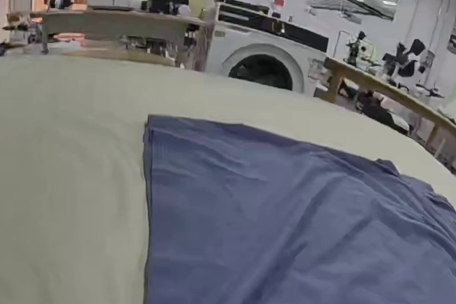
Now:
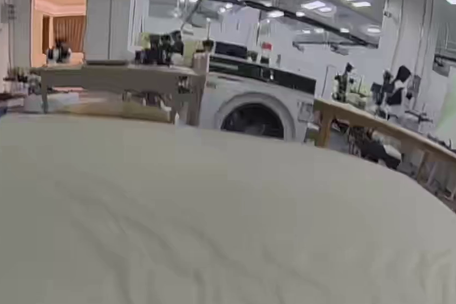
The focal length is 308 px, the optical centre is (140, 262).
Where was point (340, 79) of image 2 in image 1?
[352, 46]
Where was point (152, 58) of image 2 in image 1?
[159, 8]
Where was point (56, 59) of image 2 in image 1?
[58, 7]
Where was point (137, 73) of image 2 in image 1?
[143, 19]
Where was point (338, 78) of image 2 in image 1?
[350, 45]
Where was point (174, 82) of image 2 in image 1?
[181, 32]
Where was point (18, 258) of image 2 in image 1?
[10, 179]
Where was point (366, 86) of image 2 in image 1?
[378, 55]
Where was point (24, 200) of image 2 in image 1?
[20, 127]
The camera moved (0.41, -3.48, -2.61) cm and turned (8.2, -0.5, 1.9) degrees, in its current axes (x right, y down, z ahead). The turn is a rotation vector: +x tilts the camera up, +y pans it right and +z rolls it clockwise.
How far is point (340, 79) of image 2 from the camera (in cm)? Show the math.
Match in image 1: (352, 46)
Lens distortion: too large to triangulate
Depth: about 478.9 cm
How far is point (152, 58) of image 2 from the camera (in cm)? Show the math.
Match in image 1: (159, 8)
Lens distortion: too large to triangulate
Depth: about 234.4 cm
